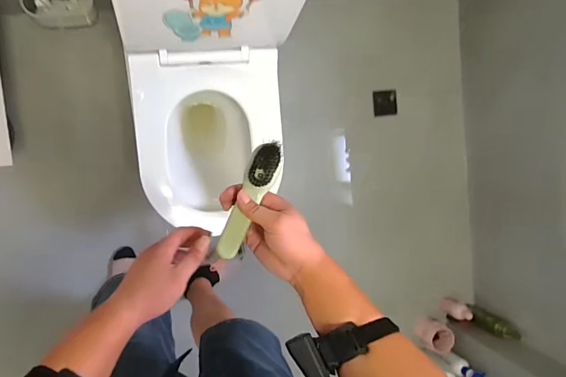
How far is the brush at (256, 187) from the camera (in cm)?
51.5
